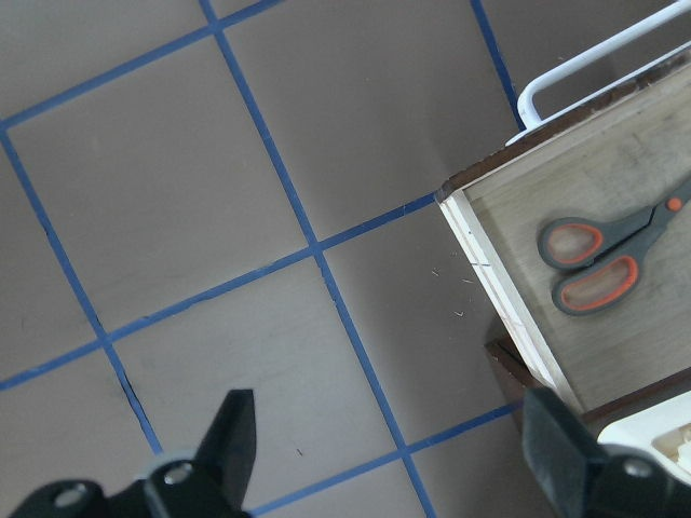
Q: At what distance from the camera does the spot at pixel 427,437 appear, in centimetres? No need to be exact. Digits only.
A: 54
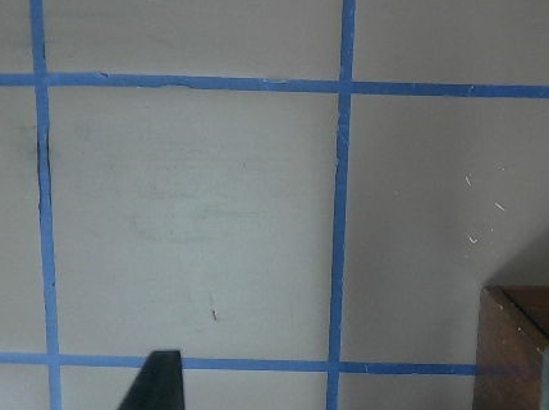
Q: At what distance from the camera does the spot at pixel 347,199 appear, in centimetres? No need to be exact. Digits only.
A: 48
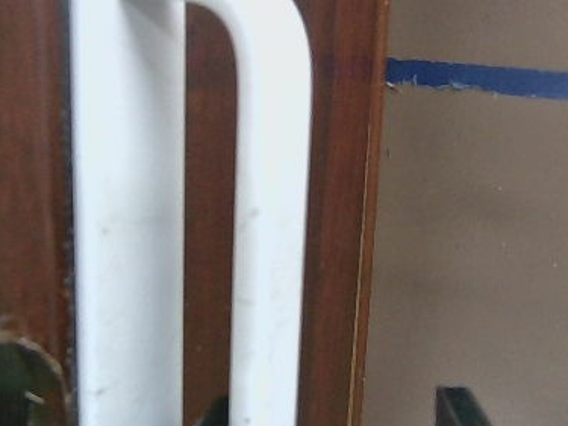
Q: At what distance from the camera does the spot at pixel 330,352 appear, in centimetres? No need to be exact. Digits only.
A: 26
